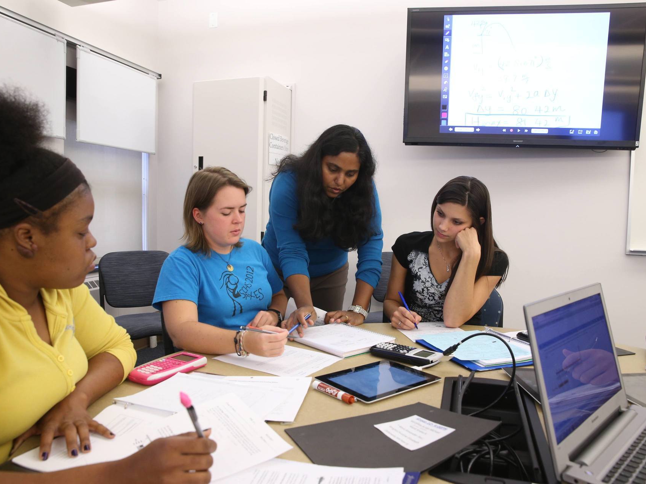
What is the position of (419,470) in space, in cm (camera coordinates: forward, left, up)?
(73, -15, -35)

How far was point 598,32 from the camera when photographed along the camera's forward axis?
271 centimetres

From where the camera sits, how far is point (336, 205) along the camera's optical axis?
6.62 ft

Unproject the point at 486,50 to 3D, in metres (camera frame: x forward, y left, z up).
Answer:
(2.85, -0.99, 1.17)

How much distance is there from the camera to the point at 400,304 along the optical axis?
6.27 feet

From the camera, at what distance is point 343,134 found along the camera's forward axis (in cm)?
185

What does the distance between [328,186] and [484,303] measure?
0.81 metres

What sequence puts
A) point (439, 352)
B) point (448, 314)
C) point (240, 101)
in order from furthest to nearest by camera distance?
point (240, 101) > point (448, 314) > point (439, 352)

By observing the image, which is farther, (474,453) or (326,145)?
(326,145)

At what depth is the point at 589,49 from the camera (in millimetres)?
2736

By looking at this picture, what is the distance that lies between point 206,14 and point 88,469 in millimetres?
3752

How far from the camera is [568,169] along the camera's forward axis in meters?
2.93

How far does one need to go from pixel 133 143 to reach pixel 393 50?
80.1 inches

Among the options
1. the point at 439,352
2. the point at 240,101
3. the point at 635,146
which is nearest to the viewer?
the point at 439,352

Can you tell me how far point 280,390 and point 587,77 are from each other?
106 inches

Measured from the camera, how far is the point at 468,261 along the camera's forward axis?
5.70 feet

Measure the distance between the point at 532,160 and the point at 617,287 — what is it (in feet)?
3.06

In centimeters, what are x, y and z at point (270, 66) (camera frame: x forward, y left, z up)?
(353, 40, 133)

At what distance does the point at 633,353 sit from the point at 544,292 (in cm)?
163

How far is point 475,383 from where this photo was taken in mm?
1109

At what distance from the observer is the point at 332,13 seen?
131 inches

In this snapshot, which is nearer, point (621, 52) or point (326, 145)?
point (326, 145)

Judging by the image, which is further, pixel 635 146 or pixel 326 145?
pixel 635 146
